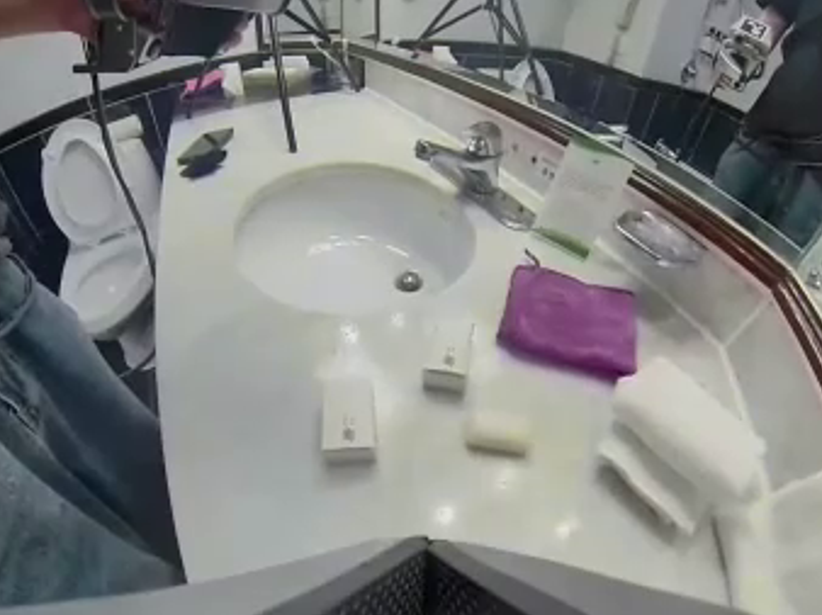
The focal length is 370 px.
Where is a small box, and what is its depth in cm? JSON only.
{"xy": [446, 370], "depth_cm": 31.8}
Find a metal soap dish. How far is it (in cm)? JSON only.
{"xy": [657, 237], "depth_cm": 40.0}
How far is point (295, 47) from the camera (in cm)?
110.9
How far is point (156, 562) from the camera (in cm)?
34.6
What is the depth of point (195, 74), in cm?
108.4
